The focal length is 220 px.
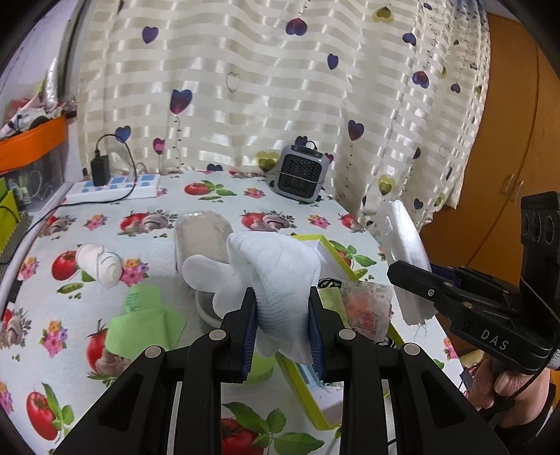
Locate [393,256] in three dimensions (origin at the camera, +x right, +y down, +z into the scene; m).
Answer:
(0.084, 0.013, 0.144)

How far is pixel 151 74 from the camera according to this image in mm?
328

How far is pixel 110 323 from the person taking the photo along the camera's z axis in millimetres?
191

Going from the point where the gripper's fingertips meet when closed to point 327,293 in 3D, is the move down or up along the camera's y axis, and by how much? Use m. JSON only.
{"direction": "down", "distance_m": 0.028}

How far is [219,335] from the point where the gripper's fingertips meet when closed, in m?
0.059

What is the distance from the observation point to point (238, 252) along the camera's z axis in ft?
0.379

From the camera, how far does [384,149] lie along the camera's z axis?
542 millimetres

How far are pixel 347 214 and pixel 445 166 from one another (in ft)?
1.770

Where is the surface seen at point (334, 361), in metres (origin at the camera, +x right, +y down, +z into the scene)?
(0.020, 0.045, 0.067)

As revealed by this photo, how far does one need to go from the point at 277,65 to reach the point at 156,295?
58.1 cm

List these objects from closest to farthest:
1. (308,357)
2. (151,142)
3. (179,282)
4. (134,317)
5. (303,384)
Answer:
(308,357) < (303,384) < (134,317) < (179,282) < (151,142)

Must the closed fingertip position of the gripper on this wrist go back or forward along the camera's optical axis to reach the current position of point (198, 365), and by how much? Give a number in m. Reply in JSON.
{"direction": "back", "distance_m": 0.072}

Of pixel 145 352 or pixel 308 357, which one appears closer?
pixel 145 352

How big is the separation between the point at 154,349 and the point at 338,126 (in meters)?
0.701

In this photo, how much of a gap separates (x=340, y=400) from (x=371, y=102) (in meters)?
0.683

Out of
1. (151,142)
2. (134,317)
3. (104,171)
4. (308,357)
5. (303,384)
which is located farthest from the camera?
(151,142)

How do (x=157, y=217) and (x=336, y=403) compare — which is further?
(x=157, y=217)

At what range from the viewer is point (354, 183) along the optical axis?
65.1 centimetres

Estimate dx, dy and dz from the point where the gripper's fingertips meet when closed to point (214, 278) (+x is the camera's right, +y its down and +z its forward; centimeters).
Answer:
(-4.5, -0.6, 1.4)

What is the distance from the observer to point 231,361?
6.8 cm

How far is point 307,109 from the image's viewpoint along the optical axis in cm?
52.5

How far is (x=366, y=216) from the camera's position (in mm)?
829

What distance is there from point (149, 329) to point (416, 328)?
400mm

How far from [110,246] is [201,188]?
0.883 ft

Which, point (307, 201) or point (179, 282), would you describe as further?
point (307, 201)

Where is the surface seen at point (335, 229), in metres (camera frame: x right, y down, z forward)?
(0.127, -0.018, 0.479)

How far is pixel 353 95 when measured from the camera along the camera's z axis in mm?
520
